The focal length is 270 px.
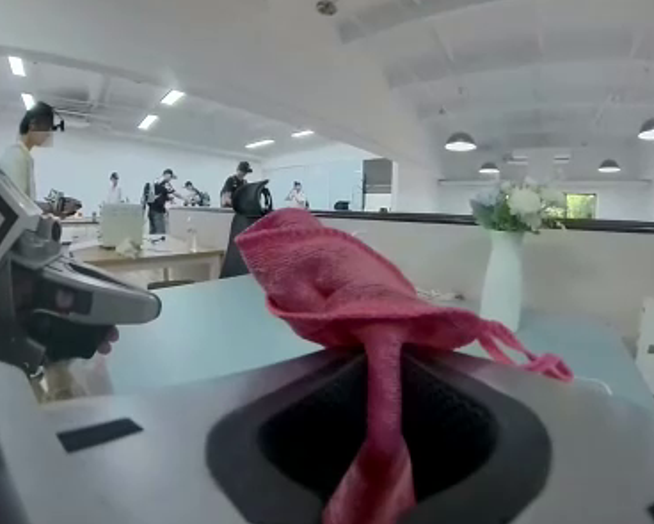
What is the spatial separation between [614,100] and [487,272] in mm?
5300

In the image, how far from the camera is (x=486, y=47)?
8.390 feet

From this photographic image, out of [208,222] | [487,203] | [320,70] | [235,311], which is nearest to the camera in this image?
[487,203]

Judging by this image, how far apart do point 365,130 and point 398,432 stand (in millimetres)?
4904

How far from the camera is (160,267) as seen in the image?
145.3cm

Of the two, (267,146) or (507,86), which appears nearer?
(507,86)

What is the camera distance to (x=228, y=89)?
2.772 m

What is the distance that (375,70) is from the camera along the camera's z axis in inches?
149.17

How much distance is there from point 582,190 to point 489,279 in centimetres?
586.3

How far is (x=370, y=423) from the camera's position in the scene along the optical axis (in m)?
0.106

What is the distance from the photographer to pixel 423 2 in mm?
2183

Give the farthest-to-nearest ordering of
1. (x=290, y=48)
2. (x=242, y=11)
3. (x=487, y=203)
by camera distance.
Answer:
(x=290, y=48) → (x=242, y=11) → (x=487, y=203)

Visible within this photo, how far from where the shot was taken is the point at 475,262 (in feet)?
2.362

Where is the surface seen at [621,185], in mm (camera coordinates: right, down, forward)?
(5722, -1282, 3149)

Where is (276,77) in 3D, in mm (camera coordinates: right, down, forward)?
(-763, -2340, 3023)

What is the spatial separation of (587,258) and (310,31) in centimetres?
403.1

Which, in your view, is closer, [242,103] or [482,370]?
[482,370]

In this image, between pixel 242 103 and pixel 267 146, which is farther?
pixel 267 146

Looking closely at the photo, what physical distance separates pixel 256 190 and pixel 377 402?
1.202m

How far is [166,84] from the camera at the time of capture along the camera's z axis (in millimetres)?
2364

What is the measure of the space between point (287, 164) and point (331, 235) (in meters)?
6.428

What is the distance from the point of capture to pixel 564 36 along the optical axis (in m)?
1.776

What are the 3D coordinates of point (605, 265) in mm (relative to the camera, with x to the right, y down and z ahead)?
(710, 44, 471)
